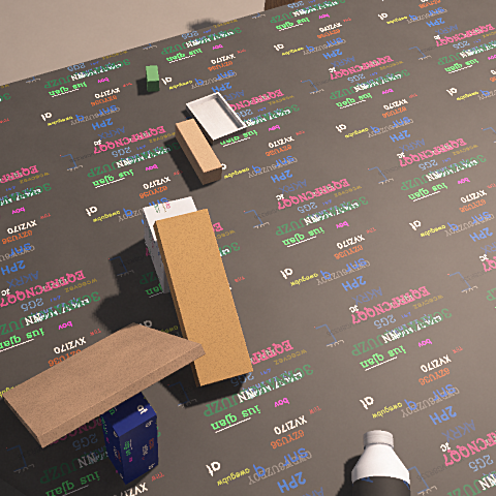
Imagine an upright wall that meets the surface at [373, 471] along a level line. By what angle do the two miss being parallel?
64 degrees
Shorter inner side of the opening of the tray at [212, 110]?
48 mm
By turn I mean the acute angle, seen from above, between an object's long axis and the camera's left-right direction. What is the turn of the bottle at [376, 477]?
88 degrees
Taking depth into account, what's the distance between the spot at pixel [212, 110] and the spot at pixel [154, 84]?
93 mm
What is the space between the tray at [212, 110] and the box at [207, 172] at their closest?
12 mm
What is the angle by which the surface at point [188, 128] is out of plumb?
90 degrees
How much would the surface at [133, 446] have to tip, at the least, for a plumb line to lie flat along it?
0 degrees
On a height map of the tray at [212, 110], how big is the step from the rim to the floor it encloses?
8 mm
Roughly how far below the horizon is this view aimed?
54 degrees
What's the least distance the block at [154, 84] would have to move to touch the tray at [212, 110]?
53 mm
